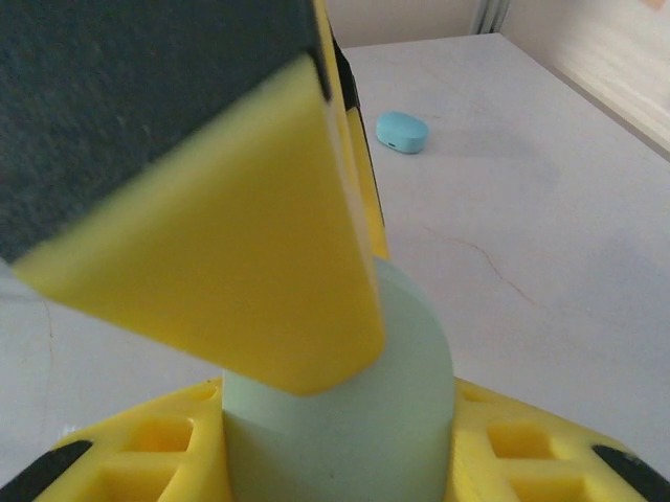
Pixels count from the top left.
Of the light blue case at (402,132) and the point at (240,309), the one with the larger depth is the light blue case at (402,132).
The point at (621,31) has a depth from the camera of 52.1 centimeters.
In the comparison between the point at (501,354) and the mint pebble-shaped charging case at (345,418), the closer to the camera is the mint pebble-shaped charging case at (345,418).
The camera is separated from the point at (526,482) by 5.7 centimeters.
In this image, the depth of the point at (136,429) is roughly 6.7 centimeters.
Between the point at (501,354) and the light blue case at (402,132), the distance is 25.4 centimeters.
